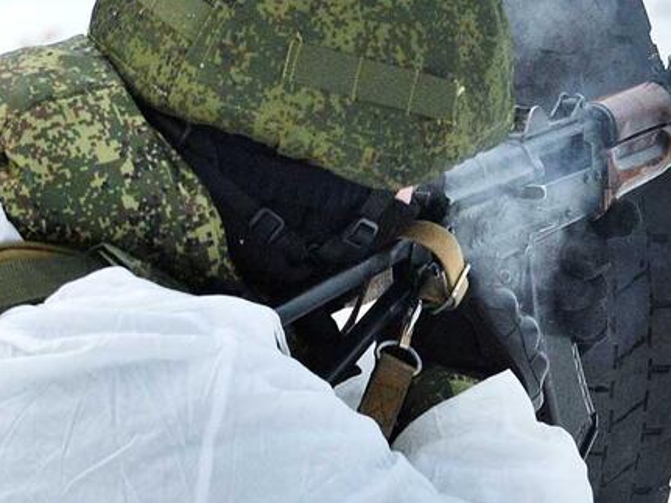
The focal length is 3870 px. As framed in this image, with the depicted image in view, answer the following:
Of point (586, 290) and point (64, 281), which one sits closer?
point (64, 281)

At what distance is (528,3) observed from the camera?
4376mm

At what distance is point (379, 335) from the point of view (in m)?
3.79

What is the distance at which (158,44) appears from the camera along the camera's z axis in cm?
322

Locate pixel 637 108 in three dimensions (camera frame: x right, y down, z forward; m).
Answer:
(0.34, -0.16, 4.39)

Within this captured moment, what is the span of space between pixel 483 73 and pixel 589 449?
1421mm

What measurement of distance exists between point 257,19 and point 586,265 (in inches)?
54.4

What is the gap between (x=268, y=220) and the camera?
3314 mm

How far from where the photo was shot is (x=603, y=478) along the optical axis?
4890 millimetres

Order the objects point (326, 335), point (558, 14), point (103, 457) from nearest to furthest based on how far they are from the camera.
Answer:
point (103, 457) < point (326, 335) < point (558, 14)

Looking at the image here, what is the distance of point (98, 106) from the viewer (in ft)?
10.4

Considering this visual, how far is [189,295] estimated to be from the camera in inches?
121

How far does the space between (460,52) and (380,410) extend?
50 centimetres

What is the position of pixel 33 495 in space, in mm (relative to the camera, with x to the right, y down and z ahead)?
(-225, 182, 2895)

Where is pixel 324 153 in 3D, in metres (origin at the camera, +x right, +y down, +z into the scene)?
(-0.01, -0.08, 3.23)

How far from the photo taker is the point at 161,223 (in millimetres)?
3169

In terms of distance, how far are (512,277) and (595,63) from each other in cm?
29

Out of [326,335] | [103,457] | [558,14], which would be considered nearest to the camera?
[103,457]

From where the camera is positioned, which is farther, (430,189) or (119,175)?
(430,189)

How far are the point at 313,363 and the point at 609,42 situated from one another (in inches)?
38.6

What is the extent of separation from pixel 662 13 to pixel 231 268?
833cm

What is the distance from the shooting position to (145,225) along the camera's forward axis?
124 inches

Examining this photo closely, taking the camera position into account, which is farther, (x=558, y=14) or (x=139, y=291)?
(x=558, y=14)
